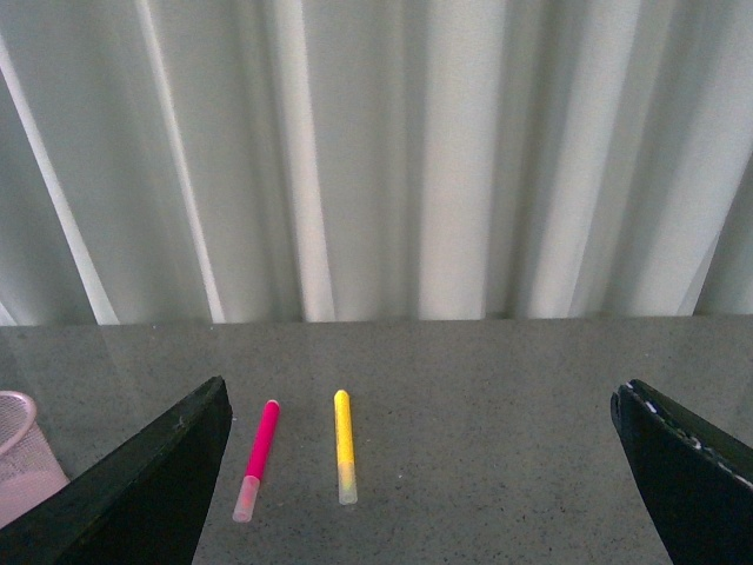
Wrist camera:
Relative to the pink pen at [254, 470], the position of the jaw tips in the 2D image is higher.
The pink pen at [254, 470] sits 37.2 centimetres from the gripper's fingertips.
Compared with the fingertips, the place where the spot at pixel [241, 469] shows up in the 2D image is lower.
